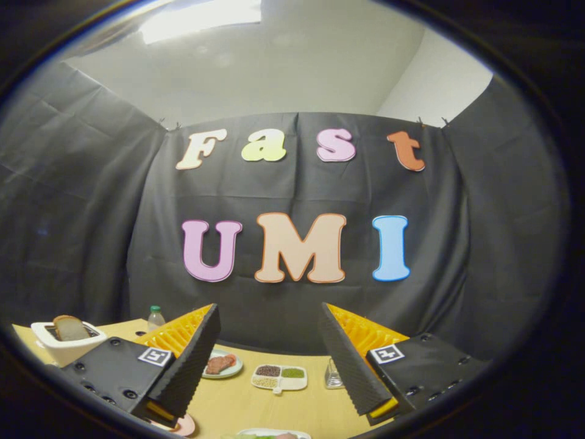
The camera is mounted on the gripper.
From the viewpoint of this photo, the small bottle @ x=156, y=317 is 422 mm away.
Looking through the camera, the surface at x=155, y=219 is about 857 mm away.
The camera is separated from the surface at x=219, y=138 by 1018 mm.
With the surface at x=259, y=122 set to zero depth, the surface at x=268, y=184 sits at -166 mm.
